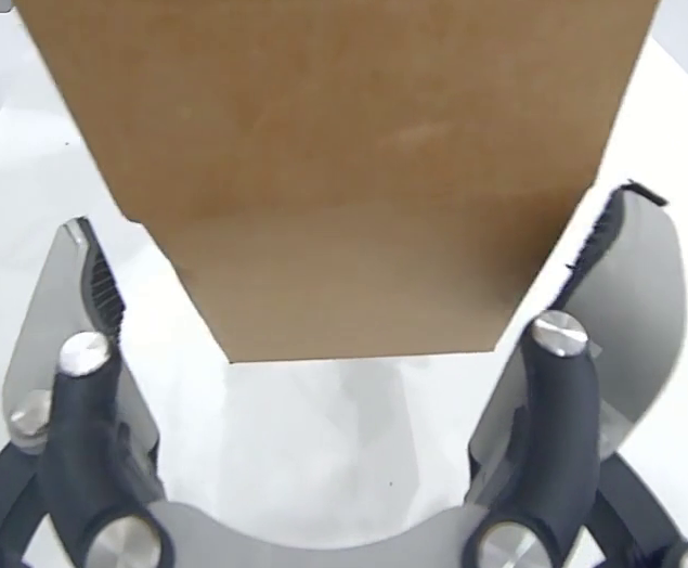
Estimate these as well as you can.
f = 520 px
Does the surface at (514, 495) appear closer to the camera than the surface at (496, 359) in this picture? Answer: yes
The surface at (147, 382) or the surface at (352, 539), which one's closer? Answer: the surface at (352, 539)
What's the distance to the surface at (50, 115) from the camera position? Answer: 40.0 centimetres
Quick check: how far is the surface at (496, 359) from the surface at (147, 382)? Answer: 18.9 centimetres
